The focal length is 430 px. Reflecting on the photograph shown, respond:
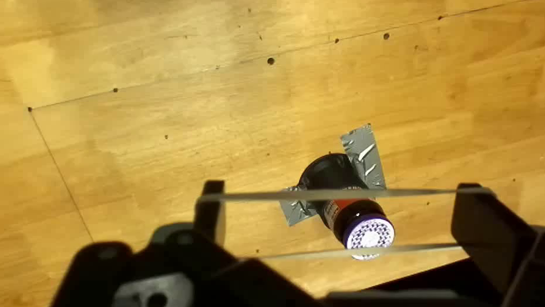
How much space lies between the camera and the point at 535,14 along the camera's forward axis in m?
0.603

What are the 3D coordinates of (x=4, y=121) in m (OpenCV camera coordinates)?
(-0.324, -0.039, 0.512)

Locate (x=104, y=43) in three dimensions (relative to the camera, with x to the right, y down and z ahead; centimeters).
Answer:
(-19.6, -12.8, 49.4)

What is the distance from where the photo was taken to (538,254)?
110 millimetres

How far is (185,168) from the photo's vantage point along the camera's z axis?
23.46 inches

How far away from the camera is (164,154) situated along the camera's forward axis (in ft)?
1.898

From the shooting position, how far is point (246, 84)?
0.558 metres

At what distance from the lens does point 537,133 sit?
0.707 metres

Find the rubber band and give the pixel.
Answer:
(248, 197)

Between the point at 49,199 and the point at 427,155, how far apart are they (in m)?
0.554

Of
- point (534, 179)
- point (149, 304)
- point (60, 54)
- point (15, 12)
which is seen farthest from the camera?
point (534, 179)

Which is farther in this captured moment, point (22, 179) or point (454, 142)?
point (454, 142)

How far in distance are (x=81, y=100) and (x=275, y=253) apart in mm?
374

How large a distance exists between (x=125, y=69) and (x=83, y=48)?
0.052 m

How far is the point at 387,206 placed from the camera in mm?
710

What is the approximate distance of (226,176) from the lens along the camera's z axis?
0.616 m

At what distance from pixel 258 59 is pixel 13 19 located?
0.922 ft

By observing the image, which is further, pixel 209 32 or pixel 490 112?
pixel 490 112
